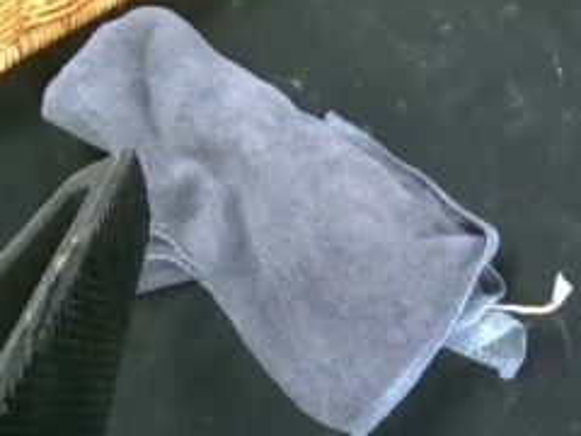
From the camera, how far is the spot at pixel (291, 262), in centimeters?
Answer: 26.2 cm
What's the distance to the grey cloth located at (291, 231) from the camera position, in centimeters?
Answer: 26.4 cm
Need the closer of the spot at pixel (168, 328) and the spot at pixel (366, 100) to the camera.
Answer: The spot at pixel (168, 328)
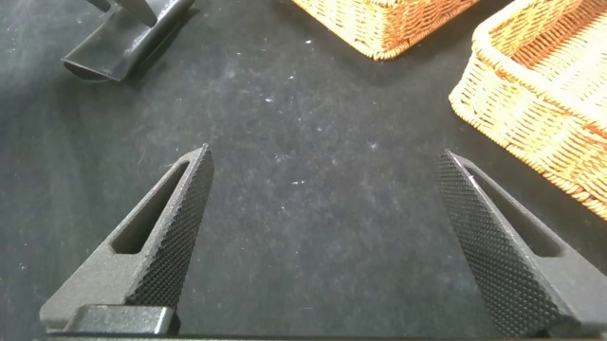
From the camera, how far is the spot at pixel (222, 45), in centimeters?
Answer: 36.1 cm
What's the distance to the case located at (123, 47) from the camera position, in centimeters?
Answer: 34.1 cm
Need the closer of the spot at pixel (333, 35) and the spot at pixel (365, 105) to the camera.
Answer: The spot at pixel (365, 105)
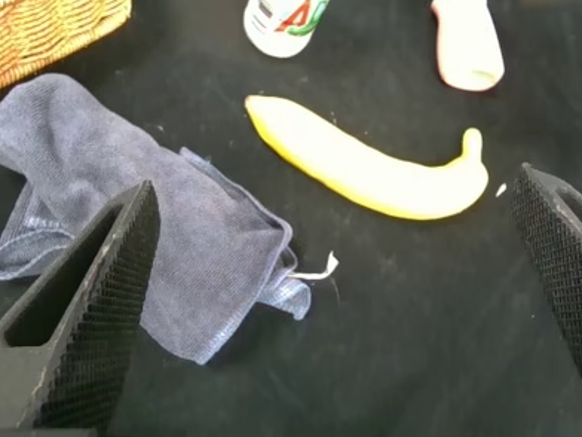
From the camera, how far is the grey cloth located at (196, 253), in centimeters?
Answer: 23.6 cm
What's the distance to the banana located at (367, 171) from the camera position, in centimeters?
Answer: 30.8 cm
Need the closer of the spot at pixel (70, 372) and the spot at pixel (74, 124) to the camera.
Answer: The spot at pixel (70, 372)
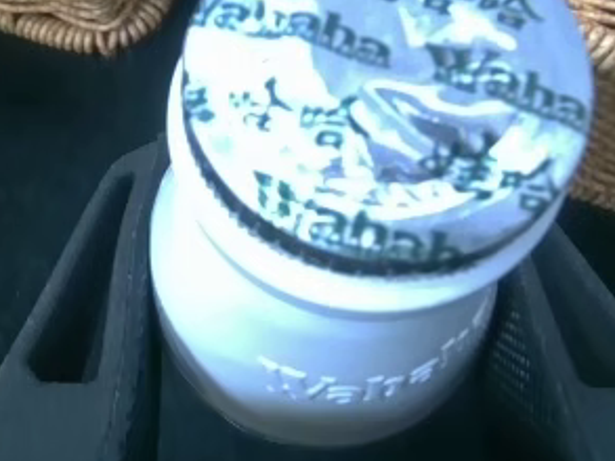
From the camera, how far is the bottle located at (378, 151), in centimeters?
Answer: 6.1 cm
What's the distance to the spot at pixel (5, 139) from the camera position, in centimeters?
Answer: 19.6 cm
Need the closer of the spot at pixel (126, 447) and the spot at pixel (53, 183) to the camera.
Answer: The spot at pixel (126, 447)
